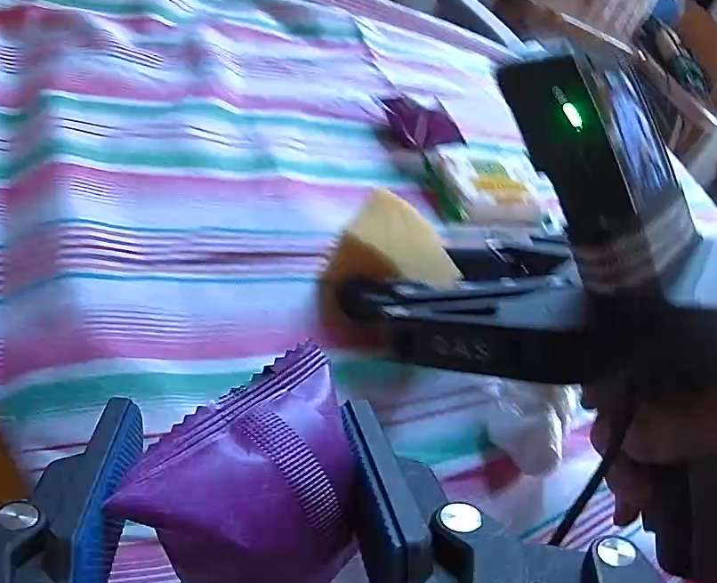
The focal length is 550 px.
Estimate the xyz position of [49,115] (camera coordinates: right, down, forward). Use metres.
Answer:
(-0.162, -0.095, 0.248)

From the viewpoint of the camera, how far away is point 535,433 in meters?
0.227

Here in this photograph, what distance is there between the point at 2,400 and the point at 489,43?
66.5 centimetres

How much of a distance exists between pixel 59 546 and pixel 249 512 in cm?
3.4

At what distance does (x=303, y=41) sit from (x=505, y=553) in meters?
0.435

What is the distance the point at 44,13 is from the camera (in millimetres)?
303

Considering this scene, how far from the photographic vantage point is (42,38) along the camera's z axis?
0.972ft

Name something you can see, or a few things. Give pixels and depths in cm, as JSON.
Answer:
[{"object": "purple snack packet", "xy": [250, 500], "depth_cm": 9.2}]

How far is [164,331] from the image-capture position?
20.7cm

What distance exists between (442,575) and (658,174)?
148 millimetres

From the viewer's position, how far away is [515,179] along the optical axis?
388mm

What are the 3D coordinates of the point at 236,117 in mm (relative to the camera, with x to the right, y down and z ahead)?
(-73, -107, 321)

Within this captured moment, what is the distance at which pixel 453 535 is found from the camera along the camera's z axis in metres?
0.079

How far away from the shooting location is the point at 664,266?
148mm

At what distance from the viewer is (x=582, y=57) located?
148 mm

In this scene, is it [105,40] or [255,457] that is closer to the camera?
[255,457]

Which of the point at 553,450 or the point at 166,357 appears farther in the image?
the point at 553,450

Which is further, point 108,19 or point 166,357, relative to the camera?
point 108,19
